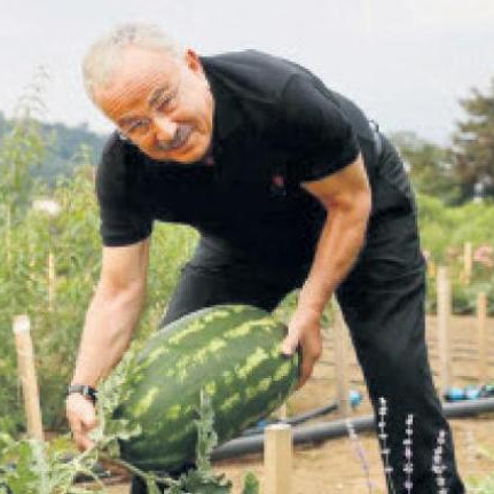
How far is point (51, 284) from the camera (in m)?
5.62
